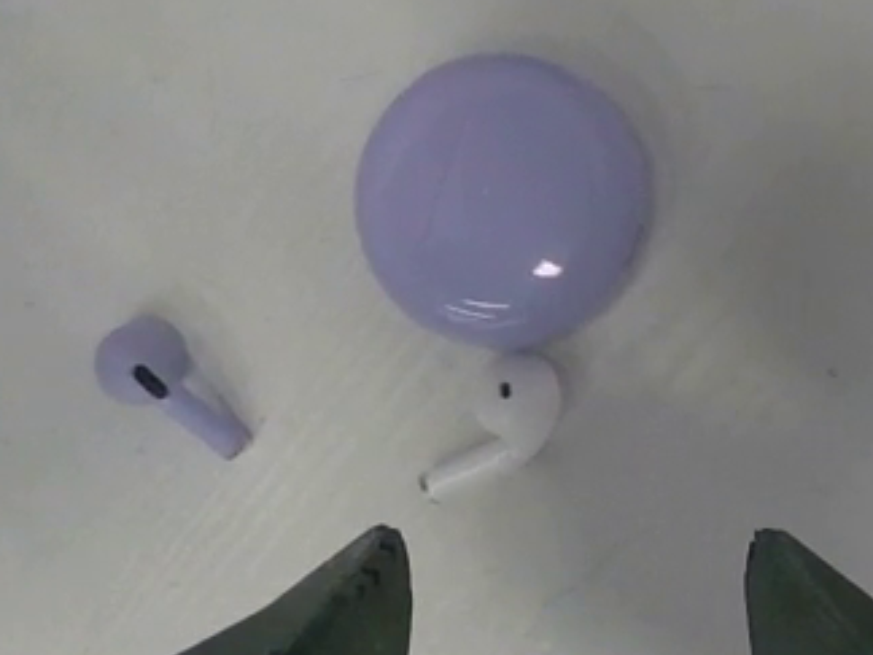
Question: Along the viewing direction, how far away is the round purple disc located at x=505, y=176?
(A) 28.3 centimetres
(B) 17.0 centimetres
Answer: (B) 17.0 centimetres

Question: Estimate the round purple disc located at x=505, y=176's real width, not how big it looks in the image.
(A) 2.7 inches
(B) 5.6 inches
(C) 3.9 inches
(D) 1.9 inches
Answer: (D) 1.9 inches

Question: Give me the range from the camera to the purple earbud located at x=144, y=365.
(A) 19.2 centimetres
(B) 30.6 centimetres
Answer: (A) 19.2 centimetres

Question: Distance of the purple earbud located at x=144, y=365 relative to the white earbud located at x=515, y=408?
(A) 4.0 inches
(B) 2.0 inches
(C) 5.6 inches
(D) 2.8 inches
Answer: (D) 2.8 inches

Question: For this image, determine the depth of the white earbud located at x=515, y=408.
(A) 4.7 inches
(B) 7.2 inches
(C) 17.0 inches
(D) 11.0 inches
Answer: (B) 7.2 inches

